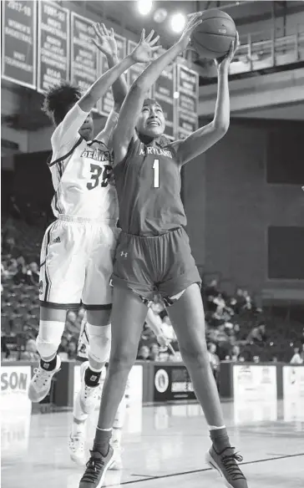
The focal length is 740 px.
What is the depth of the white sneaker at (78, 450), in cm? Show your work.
Edge pixels: (79, 433), (80, 466)
Real size across the view ≈ 21.1 cm
Apparent size = √((80 − 79)² + (466 − 433)²) = 33 px
Depth = focal length × real size ÷ apparent size = 740 × 21.1 ÷ 33 = 473.2 cm
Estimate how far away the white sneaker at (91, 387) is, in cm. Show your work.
Edge pixels: (88, 361), (83, 413)
Real size across the view ≈ 33.7 cm
Apparent size = √((88 − 83)² + (413 − 361)²) = 52 px
Depth = focal length × real size ÷ apparent size = 740 × 33.7 ÷ 52 = 479.6 cm
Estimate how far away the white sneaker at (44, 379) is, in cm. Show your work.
Edge pixels: (57, 355), (36, 403)
Real size across the view ≈ 31.1 cm
Apparent size = √((57 − 36)² + (403 − 355)²) = 52 px
Depth = focal length × real size ÷ apparent size = 740 × 31.1 ÷ 52 = 442.6 cm
